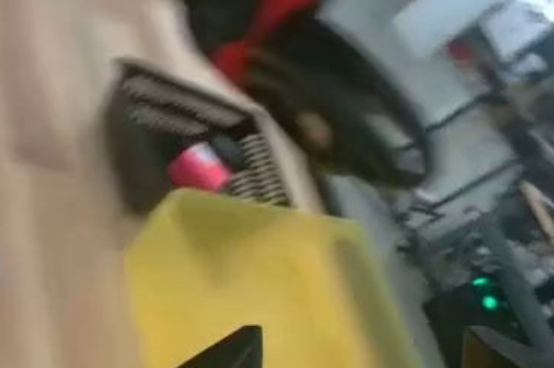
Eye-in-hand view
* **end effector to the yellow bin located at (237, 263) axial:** 0.306 metres.
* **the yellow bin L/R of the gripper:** Left.
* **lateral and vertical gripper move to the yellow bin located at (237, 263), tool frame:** Left 0.082 metres, down 0.099 metres.
